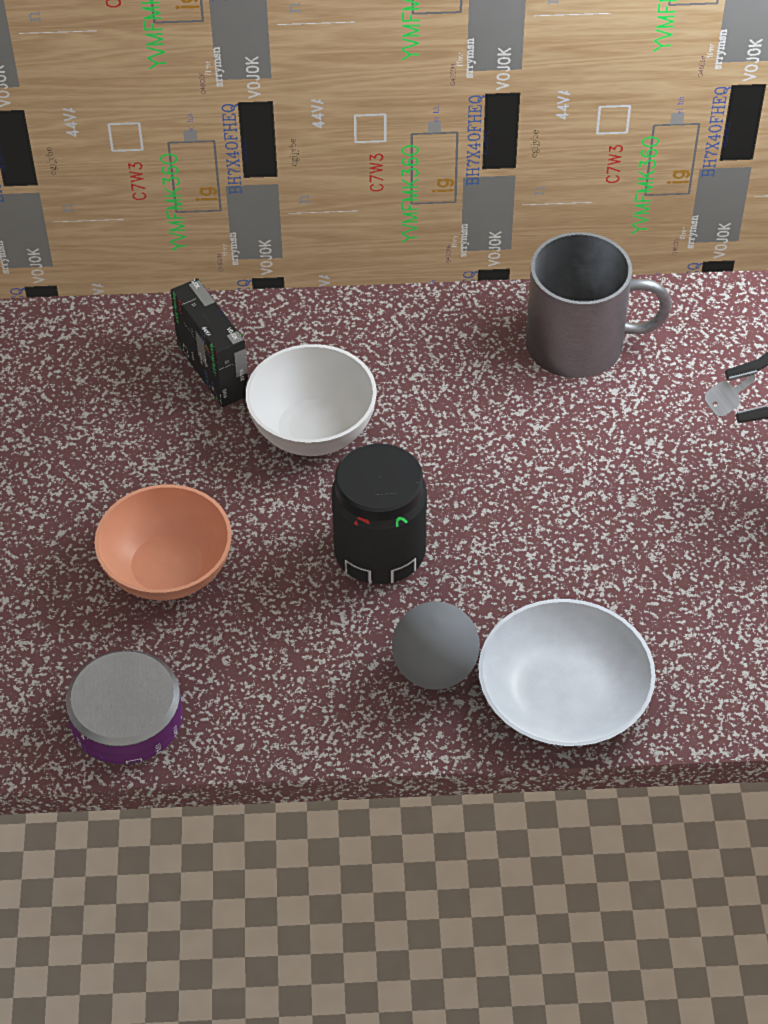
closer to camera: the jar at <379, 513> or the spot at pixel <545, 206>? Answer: The jar at <379, 513>
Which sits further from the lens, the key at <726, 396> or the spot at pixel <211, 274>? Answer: The spot at pixel <211, 274>
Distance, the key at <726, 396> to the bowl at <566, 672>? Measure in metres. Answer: 0.25 metres
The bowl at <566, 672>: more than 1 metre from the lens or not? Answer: Yes
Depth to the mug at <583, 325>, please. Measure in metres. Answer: 1.72 metres
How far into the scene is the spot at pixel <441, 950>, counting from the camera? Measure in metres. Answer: 2.41 metres
